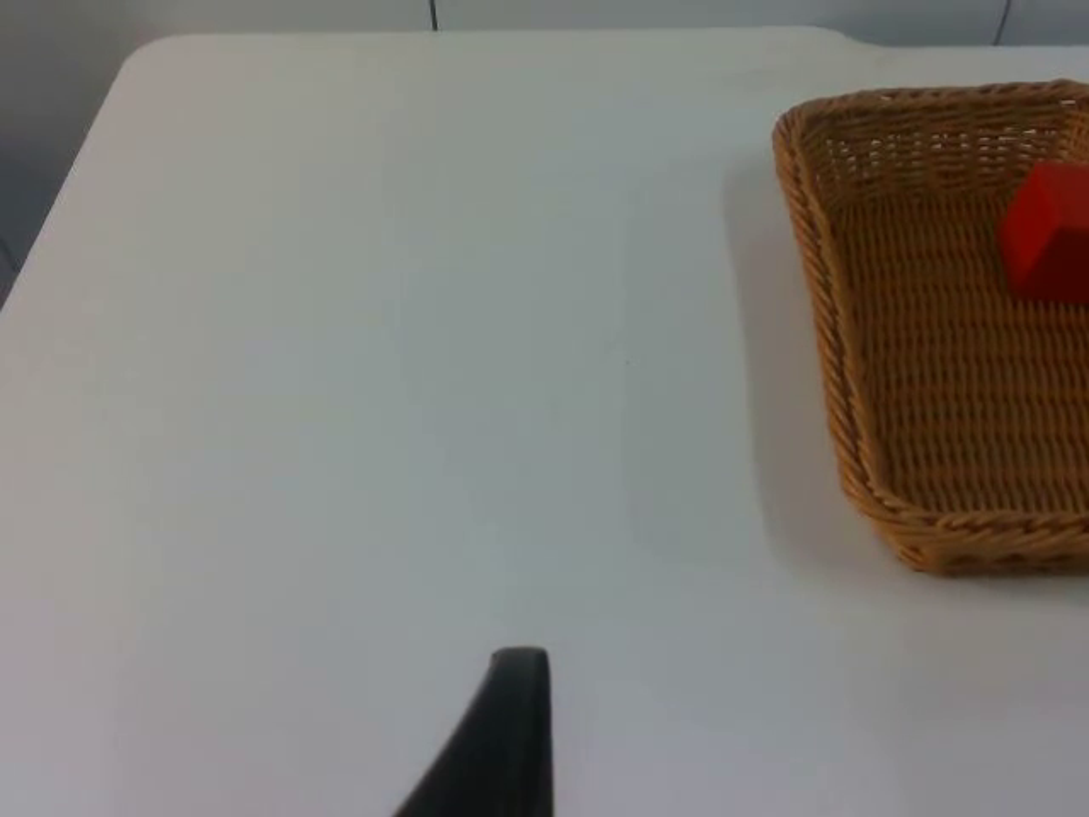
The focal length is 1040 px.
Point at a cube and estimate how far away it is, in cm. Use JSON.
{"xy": [1050, 230], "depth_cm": 51.8}
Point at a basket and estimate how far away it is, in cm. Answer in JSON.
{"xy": [821, 307], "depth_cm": 48.9}
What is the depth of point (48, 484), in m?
0.50
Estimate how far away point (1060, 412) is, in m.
0.50
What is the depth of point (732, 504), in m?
0.48
